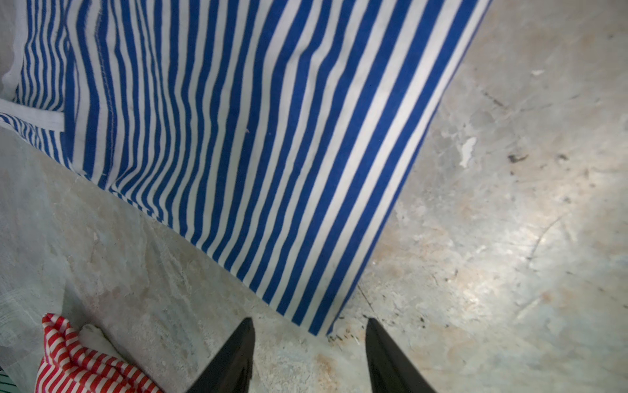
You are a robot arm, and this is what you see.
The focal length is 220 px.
<question>For the fingers to point straight at the striped cloth at [247, 115], how much horizontal and vertical travel is needed?</question>
<answer>3 centimetres left, then 7 centimetres up.</answer>
<question>How far must you still advance to be level with the striped cloth at [247, 115]?</question>
<answer>7 centimetres.</answer>
